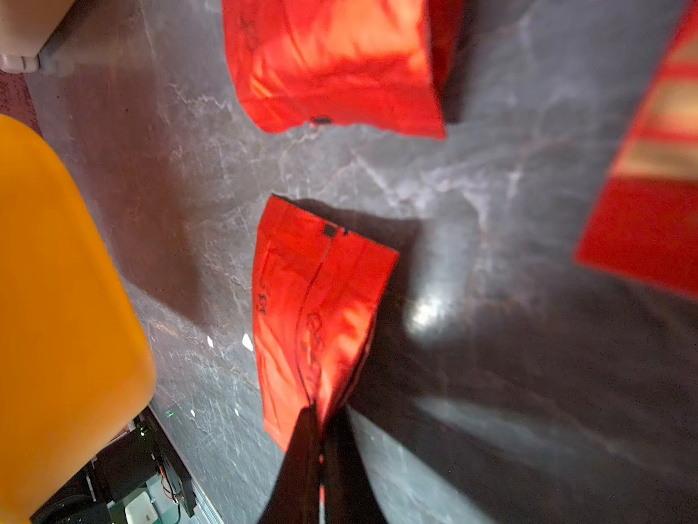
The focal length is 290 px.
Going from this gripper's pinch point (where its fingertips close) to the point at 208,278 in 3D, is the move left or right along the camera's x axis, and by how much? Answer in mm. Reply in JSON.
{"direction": "left", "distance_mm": 67}

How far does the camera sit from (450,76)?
5.8 centimetres

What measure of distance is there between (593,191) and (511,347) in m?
0.031

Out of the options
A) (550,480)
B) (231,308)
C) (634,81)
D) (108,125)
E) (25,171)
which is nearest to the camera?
(634,81)

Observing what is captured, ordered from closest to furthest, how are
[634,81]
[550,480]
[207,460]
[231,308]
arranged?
[634,81], [550,480], [231,308], [207,460]

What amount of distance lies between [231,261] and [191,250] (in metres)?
0.044

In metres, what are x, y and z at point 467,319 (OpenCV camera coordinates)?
(0.026, 0.012, 0.069)

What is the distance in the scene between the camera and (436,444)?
0.277ft

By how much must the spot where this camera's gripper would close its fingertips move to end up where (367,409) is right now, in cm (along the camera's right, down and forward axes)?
(1.5, -0.4, 0.3)

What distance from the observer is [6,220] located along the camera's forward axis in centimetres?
8.5

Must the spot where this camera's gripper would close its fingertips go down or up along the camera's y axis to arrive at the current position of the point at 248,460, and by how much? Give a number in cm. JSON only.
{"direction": "down", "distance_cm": 7.0}

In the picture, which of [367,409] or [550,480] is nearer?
[550,480]

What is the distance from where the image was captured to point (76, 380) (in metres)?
0.100

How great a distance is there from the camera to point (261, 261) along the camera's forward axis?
97mm

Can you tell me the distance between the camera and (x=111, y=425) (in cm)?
11.8

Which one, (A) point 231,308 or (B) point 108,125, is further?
(B) point 108,125

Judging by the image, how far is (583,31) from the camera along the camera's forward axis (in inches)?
1.82

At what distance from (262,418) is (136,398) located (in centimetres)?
6.2

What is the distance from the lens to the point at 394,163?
69 millimetres

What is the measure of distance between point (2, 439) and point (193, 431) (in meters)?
0.216

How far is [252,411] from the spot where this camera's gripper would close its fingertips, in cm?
8.5

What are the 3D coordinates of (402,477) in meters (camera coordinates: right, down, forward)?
(0.017, 0.065, 0.098)

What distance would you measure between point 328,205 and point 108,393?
117 millimetres

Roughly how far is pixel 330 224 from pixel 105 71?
8.12 inches

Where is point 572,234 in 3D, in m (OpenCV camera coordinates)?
(0.037, -0.004, 0.054)

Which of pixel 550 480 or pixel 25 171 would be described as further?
pixel 25 171

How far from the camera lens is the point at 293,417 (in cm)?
10.0
